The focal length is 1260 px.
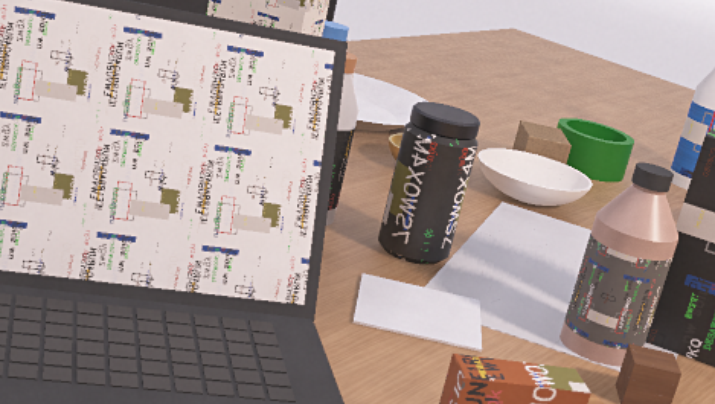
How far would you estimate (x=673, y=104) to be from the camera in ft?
6.755

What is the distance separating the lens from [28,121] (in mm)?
862

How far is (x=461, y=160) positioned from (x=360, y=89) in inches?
21.97

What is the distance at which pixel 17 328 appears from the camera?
31.33 inches

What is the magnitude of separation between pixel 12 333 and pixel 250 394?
5.89 inches

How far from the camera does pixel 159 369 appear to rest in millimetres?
783

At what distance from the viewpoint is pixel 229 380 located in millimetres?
789

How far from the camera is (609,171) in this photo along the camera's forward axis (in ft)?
4.886

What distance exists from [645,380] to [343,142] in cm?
35.4

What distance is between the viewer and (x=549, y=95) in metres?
1.896

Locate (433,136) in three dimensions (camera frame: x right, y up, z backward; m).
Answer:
(0.063, 0.055, -1.054)

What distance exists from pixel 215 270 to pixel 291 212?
6.8 centimetres

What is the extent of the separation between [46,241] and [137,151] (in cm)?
8.5

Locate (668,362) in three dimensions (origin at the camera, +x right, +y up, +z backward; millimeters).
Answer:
(228, -117, -909)

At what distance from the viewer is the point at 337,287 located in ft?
3.290

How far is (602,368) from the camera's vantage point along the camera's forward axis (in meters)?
0.963

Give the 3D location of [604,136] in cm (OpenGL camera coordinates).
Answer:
(30.6, 8.2, -155.5)
